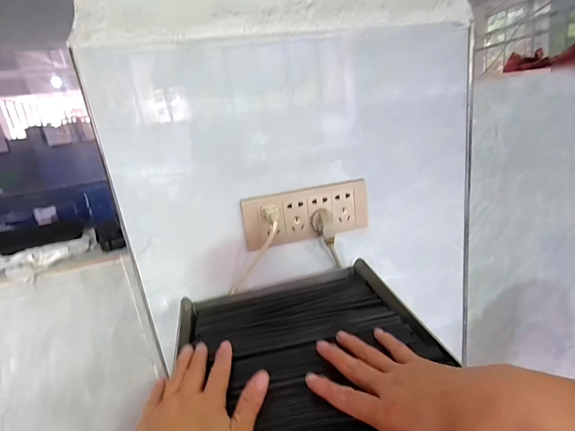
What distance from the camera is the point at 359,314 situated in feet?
1.40

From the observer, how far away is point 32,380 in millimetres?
562

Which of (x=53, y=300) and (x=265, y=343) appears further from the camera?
(x=53, y=300)

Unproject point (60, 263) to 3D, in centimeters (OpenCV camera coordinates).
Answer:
(-36.6, 7.8, 54.6)

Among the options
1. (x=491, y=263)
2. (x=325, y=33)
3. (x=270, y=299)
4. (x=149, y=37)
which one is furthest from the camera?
(x=491, y=263)

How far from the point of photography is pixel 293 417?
27.2cm

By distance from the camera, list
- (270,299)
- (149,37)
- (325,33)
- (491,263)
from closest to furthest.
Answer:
(149,37), (325,33), (270,299), (491,263)

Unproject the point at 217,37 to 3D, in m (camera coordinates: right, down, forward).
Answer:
(-0.086, -0.222, 0.414)

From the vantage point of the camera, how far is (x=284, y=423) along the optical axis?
0.27 meters

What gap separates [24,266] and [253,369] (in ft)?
1.41

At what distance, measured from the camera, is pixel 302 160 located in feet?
1.62

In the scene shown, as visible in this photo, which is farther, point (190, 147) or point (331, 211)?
point (331, 211)

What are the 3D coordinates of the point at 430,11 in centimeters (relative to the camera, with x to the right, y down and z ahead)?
(20.9, -29.7, 47.3)

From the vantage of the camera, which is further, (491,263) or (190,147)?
(491,263)

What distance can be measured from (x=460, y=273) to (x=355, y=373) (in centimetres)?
41.3

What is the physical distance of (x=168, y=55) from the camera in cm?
40.7

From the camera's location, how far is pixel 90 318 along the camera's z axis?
565 mm

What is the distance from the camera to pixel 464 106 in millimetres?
518

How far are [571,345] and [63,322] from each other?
1.17m

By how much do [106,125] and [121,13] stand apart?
0.13 meters

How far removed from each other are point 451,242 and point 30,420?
2.585 ft

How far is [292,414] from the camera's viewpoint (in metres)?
0.27

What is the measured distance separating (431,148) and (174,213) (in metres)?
0.42
